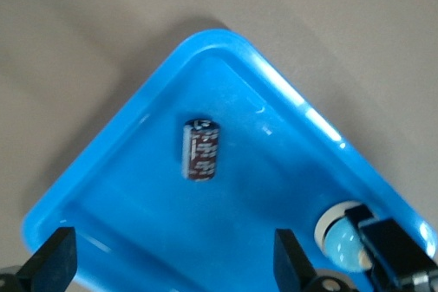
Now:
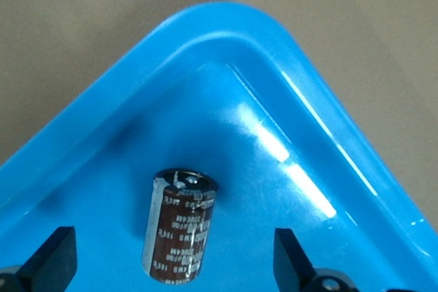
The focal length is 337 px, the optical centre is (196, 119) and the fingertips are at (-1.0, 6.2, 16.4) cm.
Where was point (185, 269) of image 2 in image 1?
[206, 172]
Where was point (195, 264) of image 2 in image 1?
[211, 169]
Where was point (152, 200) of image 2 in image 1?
[184, 137]
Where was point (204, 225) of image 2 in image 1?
[214, 148]
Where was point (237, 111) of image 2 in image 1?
[226, 82]
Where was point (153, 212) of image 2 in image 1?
[185, 144]
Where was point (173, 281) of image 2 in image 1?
[200, 179]
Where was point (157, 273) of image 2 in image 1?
[190, 176]
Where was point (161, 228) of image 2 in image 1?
[190, 152]
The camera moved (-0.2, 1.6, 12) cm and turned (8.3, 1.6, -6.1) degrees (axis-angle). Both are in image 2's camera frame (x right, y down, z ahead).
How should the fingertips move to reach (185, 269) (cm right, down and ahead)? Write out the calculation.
Same point in image 1: (206, 172)
Lens distortion: small
Corrected for the turn = (206, 172) rotated by (-8.3, -1.6, 6.1) degrees = (188, 224)
Disparity in y = 224 - 269 = -45 px
Pixels from centre = 224 - 119 = 105 px
Depth = (focal length * move down - pixels from centre * move ahead) / disparity = (337 * 1.6 - 105 * 12) / (-45) = (539.2 - 1260) / (-45) = -720.8 / (-45) = 16.0 cm
Right of the camera = (x - centre x) * depth / focal length = (185 - 196) * 16.0 / 337 = -0.5 cm
Down from the camera = (y - centre y) * depth / focal length = (269 - 119) * 16.0 / 337 = 7.1 cm
Offset = (right, down, depth) - fingertips = (-0.5, 7.1, 16.0) - (-1.0, 6.2, 16.4) = (0.5, 0.9, -0.4) cm
Between the fingers? yes
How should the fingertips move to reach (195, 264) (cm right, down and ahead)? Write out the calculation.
Same point in image 1: (211, 169)
Lens distortion: small
Corrected for the turn = (211, 169) rotated by (-8.3, -1.6, 6.1) degrees = (194, 221)
Disparity in y = 221 - 264 = -43 px
Pixels from centre = 221 - 119 = 102 px
Depth = (focal length * move down - pixels from centre * move ahead) / disparity = (337 * 1.6 - 102 * 12) / (-43) = (539.2 - 1224) / (-43) = -684.8 / (-43) = 15.9 cm
Right of the camera = (x - centre x) * depth / focal length = (195 - 196) * 15.9 / 337 = 0.0 cm
Down from the camera = (y - centre y) * depth / focal length = (264 - 119) * 15.9 / 337 = 6.8 cm
Offset = (right, down, depth) - fingertips = (0.0, 6.8, 15.9) - (-1.0, 6.2, 16.4) = (1.0, 0.6, -0.5) cm
Between the fingers? yes
